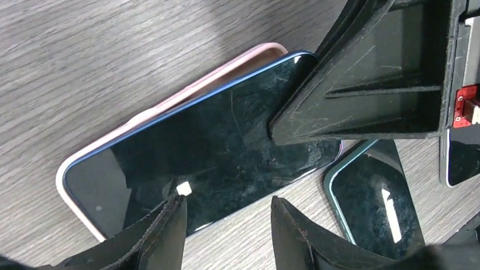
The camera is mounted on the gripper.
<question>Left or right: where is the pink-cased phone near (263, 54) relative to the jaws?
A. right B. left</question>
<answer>A. right</answer>
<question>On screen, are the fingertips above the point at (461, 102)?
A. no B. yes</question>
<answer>A. no</answer>
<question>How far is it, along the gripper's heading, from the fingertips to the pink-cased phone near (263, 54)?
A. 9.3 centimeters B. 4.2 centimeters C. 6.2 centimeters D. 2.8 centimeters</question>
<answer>A. 9.3 centimeters</answer>
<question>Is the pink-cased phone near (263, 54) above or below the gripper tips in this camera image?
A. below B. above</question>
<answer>B. above</answer>
